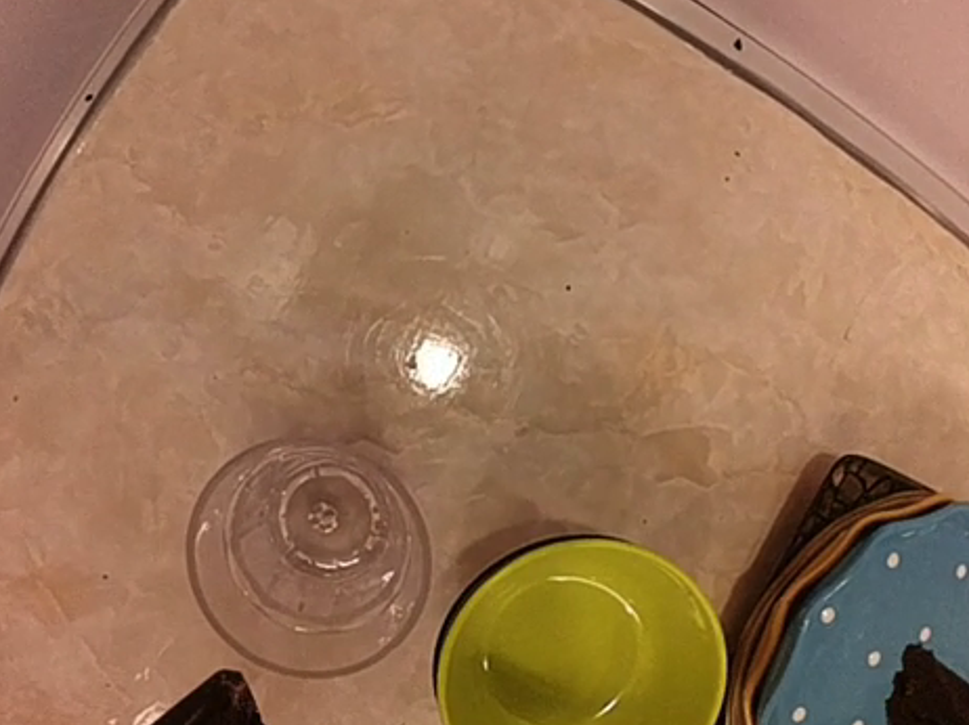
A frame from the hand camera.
Right or left: which direction should I push the blue white-dotted plate at pixel (951,581) to widen its gap from the photo's centre line?
Right
If the robot grabbed at the view's centre and missed the blue white-dotted plate at pixel (951,581), on which side of the blue white-dotted plate at pixel (951,581) did that attempt land, left or right?
Left
